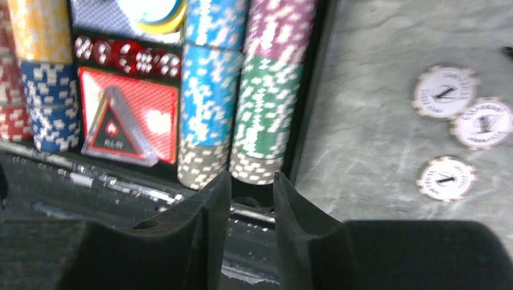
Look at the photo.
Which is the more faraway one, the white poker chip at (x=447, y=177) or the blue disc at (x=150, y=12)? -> The farther one is the white poker chip.
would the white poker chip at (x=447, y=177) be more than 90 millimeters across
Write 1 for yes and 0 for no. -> 0
